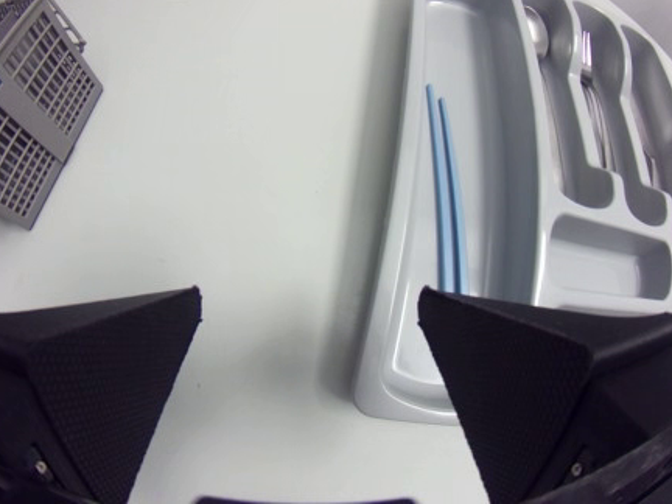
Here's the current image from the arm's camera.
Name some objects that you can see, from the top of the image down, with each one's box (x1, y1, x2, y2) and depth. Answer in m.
1. metal spoon: [524, 6, 549, 61]; 0.249 m
2. metal fork: [580, 31, 614, 170]; 0.234 m
3. blue chopstick: [426, 84, 456, 292]; 0.198 m
4. blue chopstick: [439, 98, 468, 294]; 0.200 m

